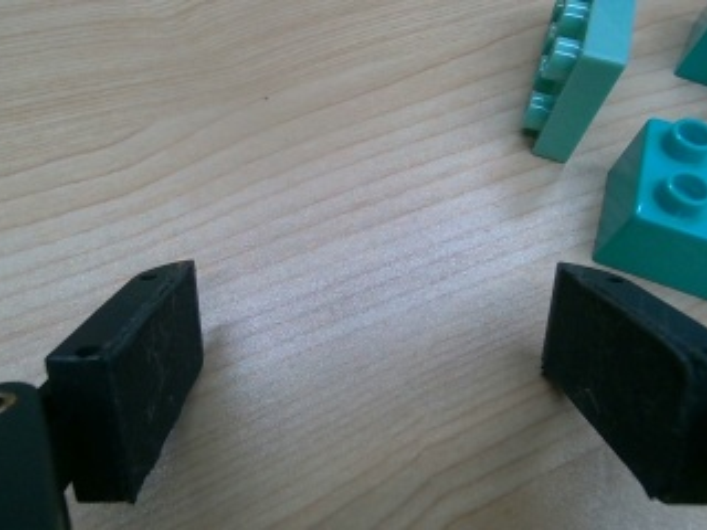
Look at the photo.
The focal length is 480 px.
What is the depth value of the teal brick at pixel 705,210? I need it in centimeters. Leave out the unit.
10.4
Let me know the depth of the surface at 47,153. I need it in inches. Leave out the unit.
5.0
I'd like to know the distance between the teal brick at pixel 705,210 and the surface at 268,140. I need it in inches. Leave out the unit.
4.1
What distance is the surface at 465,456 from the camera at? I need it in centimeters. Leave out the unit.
9.6
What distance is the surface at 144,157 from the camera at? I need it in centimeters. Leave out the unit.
12.8
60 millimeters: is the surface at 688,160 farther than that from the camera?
yes
